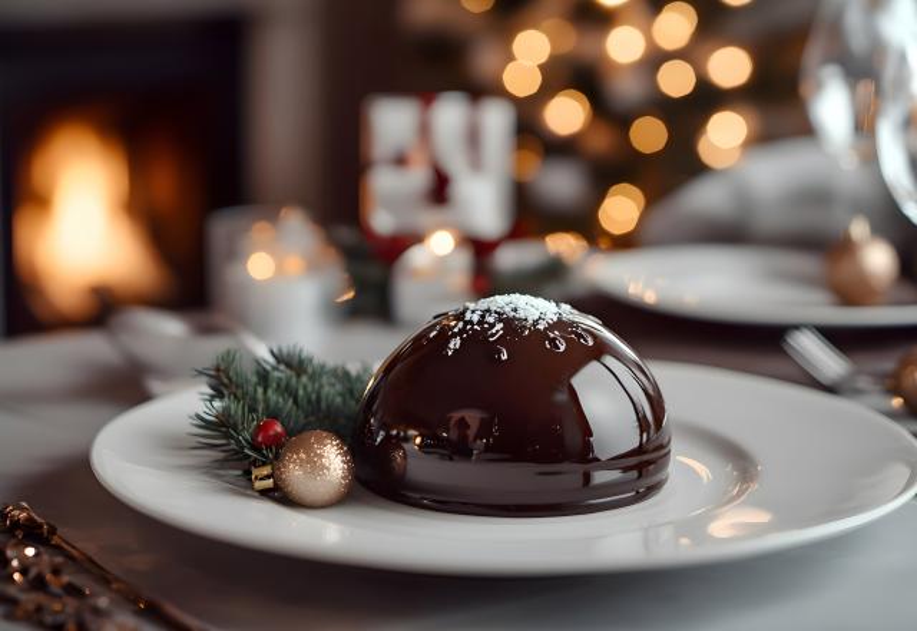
Planning a pinch grasp on the chocolate dome dessert: how wide is it? roughly 100 mm
How wide must the gripper open to fit around the white pillar candle @ (431,278)? roughly 50 mm
Depth-wise, the white pillar candle @ (431,278) or the chocolate dome dessert: which comes first? the chocolate dome dessert
How far back from the lens is the pine sprig? roughly 694 mm
